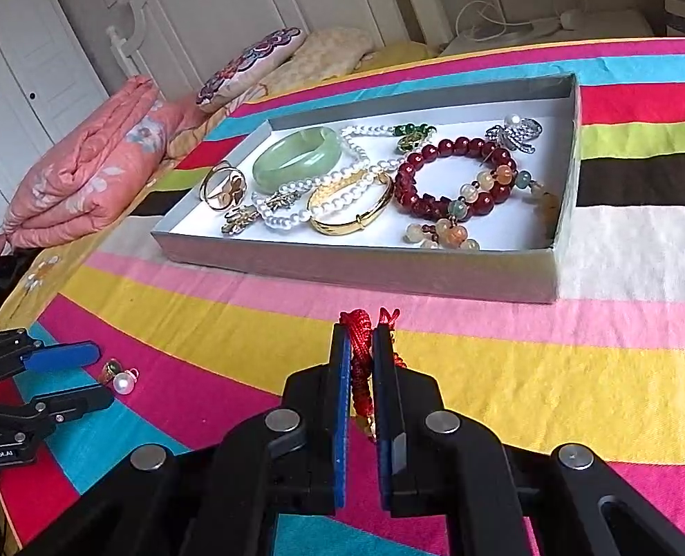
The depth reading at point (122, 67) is 169.7 cm.
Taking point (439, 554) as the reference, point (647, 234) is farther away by 4.5 cm.
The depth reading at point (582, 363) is 13.9 cm.
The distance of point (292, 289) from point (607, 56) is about 33.5 cm.
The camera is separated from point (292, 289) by 24.3 cm.
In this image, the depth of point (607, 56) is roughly 28.8 cm.
